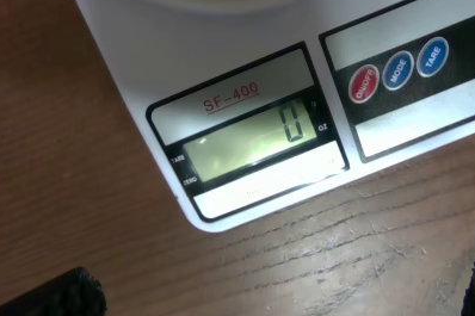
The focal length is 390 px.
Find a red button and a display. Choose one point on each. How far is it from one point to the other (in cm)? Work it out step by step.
Red button: pixel (363, 82), depth: about 15.3 cm
Display: pixel (278, 129), depth: about 15.7 cm
Offset in the image plane: about 3.8 cm
Depth offset = 15.7 - 15.3 = 0.4 cm
Straight-line distance = sqrt(offset in the image plane^2 + depth offset^2) = sqrt(3.8^2 + 0.4^2) = 3.8 cm
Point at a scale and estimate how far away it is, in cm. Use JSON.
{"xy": [295, 86], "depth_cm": 15.2}
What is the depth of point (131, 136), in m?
0.17
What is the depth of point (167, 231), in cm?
18.6
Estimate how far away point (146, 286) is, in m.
0.19
